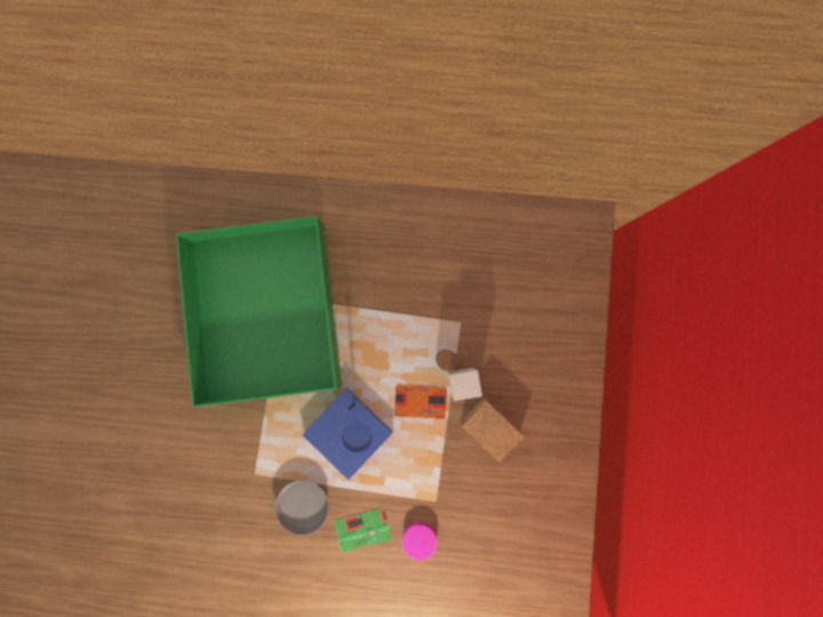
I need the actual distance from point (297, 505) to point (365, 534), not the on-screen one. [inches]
~5 inches
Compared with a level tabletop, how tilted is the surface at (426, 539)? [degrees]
~0 deg
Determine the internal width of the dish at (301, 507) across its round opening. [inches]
~3 inches
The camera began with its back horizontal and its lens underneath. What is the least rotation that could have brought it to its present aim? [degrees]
~4 deg
